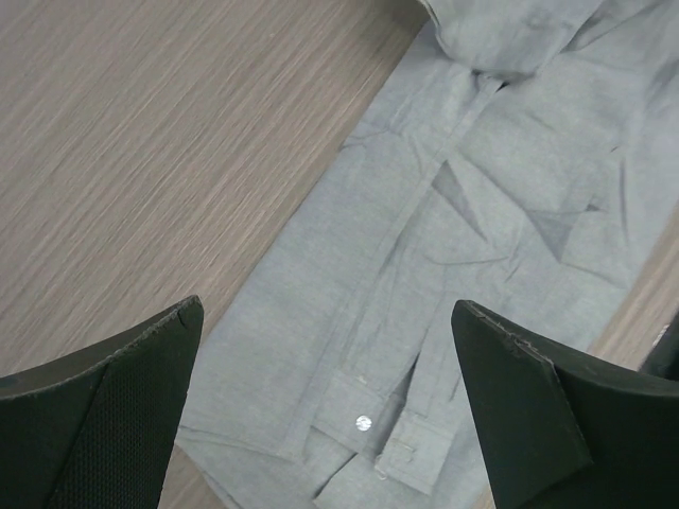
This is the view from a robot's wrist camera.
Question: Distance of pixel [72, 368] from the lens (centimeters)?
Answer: Estimated at 8.5 centimeters.

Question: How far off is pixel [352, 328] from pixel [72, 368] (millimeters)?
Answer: That's roughly 269 millimeters.

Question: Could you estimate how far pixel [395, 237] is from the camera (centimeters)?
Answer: 35.4 centimeters, roughly.

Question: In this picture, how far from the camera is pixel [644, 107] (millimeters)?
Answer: Roughly 368 millimeters.

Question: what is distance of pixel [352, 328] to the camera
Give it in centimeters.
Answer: Maybe 34.3 centimeters.

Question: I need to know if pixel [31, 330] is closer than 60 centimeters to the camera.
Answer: yes

